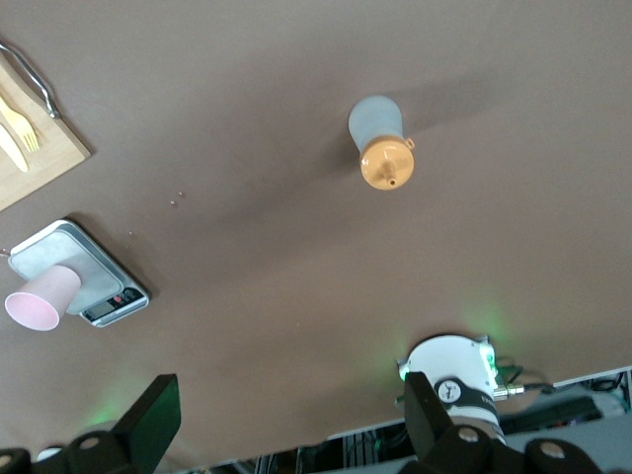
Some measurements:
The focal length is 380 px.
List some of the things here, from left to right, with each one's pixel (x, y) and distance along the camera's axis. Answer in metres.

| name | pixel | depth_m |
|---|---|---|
| cream knife | [8, 144] | 0.537 |
| yellow fork | [26, 132] | 0.525 |
| pink cup | [40, 304] | 0.562 |
| wooden tray | [59, 151] | 0.542 |
| digital kitchen scale | [107, 294] | 0.667 |

